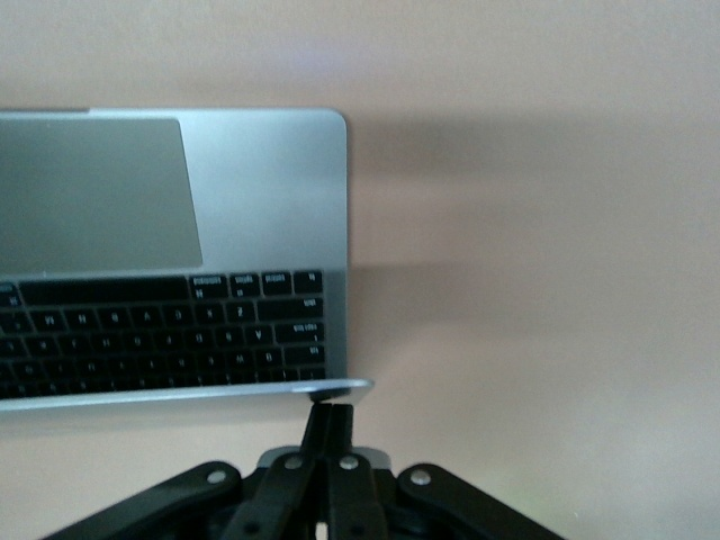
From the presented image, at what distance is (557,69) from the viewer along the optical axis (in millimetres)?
236

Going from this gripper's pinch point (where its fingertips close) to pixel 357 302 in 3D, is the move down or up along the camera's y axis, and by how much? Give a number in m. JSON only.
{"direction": "up", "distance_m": 0.040}

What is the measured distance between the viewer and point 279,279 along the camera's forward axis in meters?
0.27

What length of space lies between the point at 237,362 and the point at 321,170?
0.14m

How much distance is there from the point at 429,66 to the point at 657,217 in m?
0.18

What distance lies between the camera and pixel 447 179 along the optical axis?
257 mm

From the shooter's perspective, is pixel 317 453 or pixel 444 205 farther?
pixel 444 205

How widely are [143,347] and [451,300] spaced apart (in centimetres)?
20.4

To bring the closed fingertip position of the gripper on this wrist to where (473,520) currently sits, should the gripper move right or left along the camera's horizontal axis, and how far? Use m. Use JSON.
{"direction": "right", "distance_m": 0.035}

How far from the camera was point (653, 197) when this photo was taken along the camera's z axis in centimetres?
27.8

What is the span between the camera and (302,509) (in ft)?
0.34

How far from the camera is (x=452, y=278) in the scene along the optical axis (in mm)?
289

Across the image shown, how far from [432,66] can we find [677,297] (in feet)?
0.82

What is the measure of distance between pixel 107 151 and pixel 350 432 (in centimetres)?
18.9

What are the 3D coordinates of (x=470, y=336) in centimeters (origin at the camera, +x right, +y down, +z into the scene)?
(7.7, 4.7, 31.2)

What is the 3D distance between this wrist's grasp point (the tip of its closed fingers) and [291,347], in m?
0.13

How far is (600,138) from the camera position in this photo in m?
0.26

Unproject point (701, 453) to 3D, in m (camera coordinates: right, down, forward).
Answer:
(0.318, 0.171, 0.405)

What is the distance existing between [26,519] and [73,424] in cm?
11.4

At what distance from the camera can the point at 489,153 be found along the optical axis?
9.96 inches

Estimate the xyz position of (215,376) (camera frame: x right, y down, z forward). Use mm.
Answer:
(-100, 71, 294)

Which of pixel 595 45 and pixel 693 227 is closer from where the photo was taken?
pixel 595 45

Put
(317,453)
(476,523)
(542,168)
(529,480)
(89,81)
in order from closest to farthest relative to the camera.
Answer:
(476,523) < (317,453) < (89,81) < (542,168) < (529,480)

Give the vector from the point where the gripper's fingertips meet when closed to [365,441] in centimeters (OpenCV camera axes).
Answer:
(1.3, 7.7, 18.5)

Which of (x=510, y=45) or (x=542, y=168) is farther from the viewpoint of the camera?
(x=542, y=168)

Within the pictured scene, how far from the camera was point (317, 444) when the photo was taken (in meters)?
0.13

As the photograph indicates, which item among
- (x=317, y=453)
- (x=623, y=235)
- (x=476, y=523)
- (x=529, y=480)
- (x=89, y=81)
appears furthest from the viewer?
(x=529, y=480)
